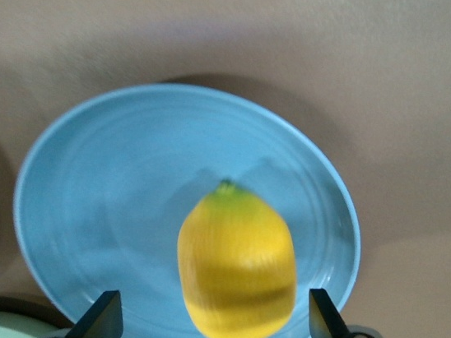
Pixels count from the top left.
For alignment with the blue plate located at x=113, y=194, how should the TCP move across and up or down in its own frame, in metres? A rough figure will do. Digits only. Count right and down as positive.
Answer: (-0.07, -0.05)
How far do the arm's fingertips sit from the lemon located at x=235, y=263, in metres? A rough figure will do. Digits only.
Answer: 0.04
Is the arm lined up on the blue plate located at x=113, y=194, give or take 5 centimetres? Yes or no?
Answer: No
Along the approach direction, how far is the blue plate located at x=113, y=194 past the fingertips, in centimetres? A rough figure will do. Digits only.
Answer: 4
